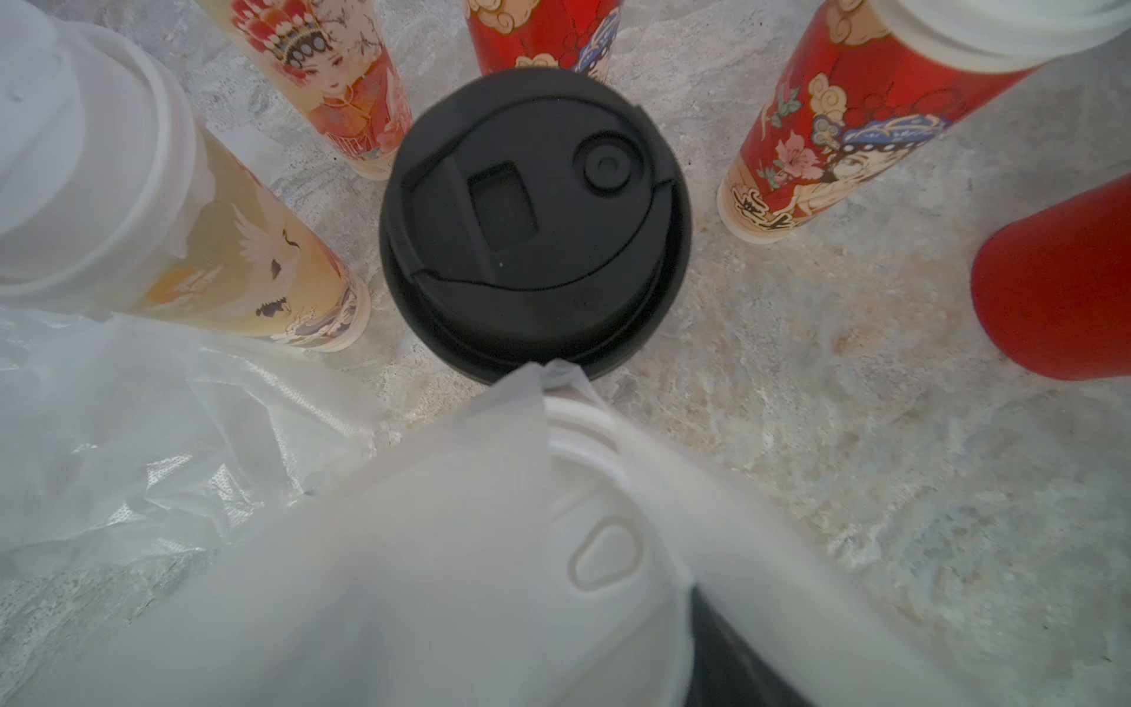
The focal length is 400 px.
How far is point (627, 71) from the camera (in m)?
0.316
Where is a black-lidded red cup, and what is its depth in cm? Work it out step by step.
Position in the image: (532, 227)
Edges: (528, 71), (541, 362)
Size in the image = sqrt((541 - 528)^2 + (362 - 71)^2) = 291 px
Actual size: about 7.8 cm
Depth = focal length * actual size / size in the image = 400 * 7.8 / 291 = 10.7 cm
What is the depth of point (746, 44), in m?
0.314
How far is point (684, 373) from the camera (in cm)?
27.5
